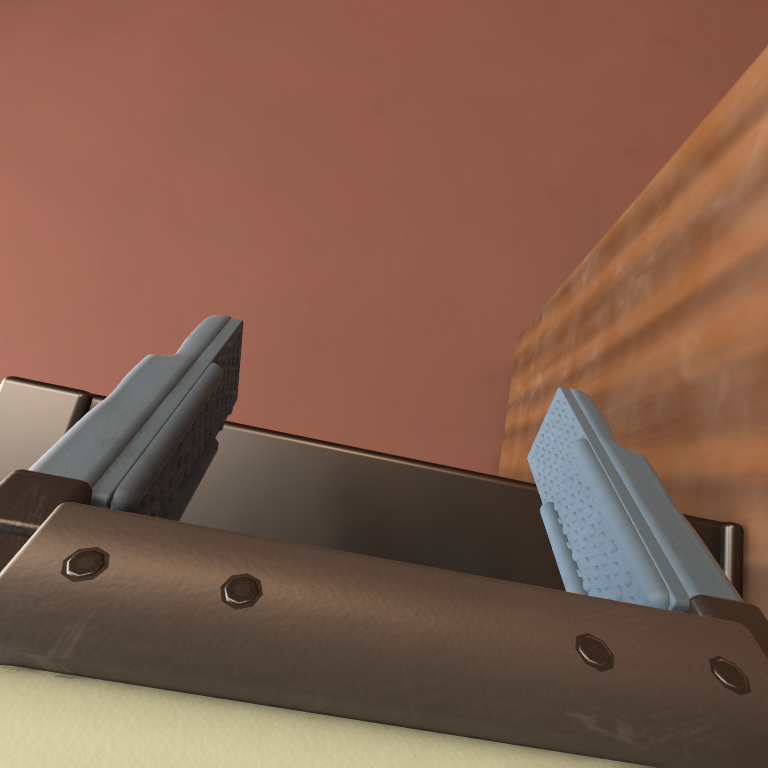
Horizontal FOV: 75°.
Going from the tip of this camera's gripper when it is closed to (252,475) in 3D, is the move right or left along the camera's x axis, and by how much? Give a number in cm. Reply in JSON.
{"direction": "left", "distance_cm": 6.0}

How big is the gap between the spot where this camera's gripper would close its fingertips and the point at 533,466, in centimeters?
4.9

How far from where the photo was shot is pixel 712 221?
284 mm

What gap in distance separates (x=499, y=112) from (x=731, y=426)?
814mm

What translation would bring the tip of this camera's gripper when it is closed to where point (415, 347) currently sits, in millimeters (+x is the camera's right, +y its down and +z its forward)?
(45, -59, 610)

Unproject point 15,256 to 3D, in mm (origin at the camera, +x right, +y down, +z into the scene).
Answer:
(-576, -199, 779)

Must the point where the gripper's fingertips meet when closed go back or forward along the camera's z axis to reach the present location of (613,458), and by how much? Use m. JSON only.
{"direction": "back", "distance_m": 0.035}

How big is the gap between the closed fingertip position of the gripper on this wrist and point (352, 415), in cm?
58.4

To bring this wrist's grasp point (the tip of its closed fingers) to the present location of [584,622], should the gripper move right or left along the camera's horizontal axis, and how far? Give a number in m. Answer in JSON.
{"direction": "right", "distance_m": 0.023}

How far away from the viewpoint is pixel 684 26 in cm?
94.2

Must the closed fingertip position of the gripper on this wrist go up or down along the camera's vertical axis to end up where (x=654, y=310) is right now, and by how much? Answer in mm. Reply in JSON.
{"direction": "up", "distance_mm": 51}

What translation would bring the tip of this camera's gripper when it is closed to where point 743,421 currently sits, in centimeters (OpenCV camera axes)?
(16.1, 1.4, 7.4)

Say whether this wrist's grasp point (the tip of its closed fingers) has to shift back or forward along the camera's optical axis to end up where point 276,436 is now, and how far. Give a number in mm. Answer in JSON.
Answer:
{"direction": "forward", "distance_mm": 67}

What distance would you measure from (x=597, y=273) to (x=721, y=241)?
0.176 meters

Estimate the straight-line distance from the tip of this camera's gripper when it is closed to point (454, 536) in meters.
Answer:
0.090

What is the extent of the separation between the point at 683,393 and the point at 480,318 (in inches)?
20.18

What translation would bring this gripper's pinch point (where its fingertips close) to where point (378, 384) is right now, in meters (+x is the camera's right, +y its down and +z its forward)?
(-0.011, -0.002, 0.594)

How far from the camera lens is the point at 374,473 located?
0.715ft

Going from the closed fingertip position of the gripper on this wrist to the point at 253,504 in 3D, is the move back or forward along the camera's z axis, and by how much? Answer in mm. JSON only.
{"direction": "forward", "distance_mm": 59}

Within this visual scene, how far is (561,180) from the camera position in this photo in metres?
0.847
